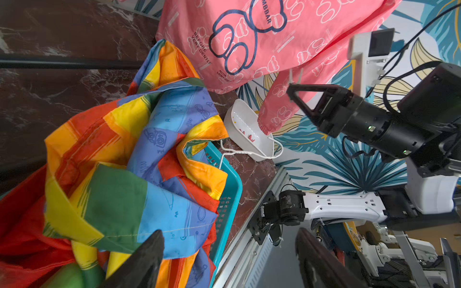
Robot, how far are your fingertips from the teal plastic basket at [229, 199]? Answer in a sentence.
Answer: The distance from the fingertips to the teal plastic basket at [229, 199] is 283 millimetres.
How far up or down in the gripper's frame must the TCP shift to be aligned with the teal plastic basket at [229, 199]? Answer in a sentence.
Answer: In the tool frame, the vertical correction needed to align with the teal plastic basket at [229, 199] is 187 millimetres down.
